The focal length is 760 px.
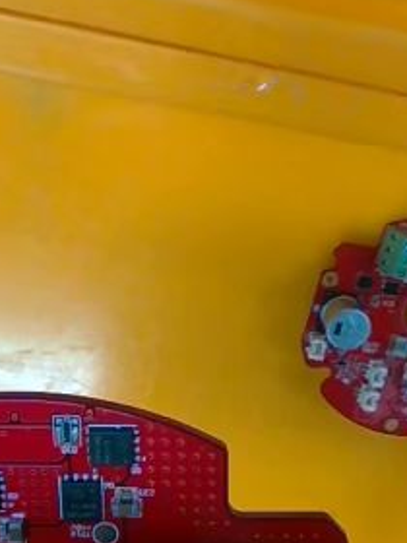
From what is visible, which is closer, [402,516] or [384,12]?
[384,12]

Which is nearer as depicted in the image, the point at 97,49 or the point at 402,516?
the point at 97,49

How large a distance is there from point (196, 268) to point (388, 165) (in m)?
0.082

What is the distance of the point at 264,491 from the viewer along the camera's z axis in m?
0.348

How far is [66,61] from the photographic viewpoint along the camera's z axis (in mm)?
196

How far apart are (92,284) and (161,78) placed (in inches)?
4.71

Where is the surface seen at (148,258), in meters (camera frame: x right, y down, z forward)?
(-0.021, -0.005, 0.293)

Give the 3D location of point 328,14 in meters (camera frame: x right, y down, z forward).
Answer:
(0.032, -0.066, 0.194)

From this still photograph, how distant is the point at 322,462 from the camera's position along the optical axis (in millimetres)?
338

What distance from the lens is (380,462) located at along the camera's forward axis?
33.8cm

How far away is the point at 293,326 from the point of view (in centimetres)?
30.5

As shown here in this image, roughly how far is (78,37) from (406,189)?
13.8cm

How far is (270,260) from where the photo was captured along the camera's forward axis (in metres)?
0.292

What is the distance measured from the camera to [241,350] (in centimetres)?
31.1

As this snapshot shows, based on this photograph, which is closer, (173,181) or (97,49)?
(97,49)

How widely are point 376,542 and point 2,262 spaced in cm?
21.7

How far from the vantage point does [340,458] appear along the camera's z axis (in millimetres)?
337

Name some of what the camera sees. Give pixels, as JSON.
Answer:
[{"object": "round red circuit board", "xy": [18, 522]}]
